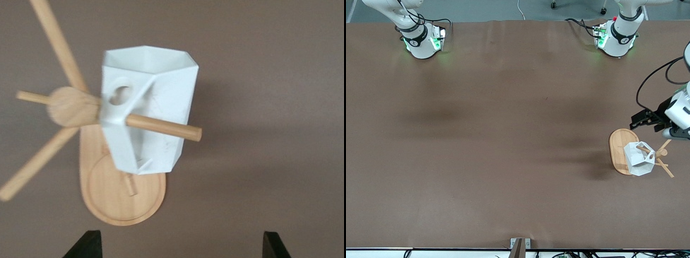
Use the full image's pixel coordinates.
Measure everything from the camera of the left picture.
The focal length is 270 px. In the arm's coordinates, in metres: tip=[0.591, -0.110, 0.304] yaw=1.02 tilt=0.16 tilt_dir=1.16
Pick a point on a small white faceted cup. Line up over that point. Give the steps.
Small white faceted cup: at (147, 110)
Spot straight below the gripper: (164, 169)
Offset right in the picture ≈ -0.018 m
Offset up in the picture ≈ 0.087 m
Picture right, in the arm's axes = (cos(yaw), sin(yaw)) = (cos(1.02), sin(1.02)) = (0.523, 0.852)
Picture up, in the arm's axes = (-sin(yaw), cos(yaw)) = (-0.852, 0.523)
Move = offset right × picture right + offset up × picture up = -0.018 × (0.523, 0.852) + 0.087 × (-0.852, 0.523) = (-0.084, 0.030) m
New position = tip + move = (0.591, -0.110) + (-0.084, 0.030) = (0.507, -0.080) m
Length of the move = √((-0.084)² + 0.030²) = 0.089 m
Lined up already (within 0.02 m)? 0.089 ≥ 0.02, so no
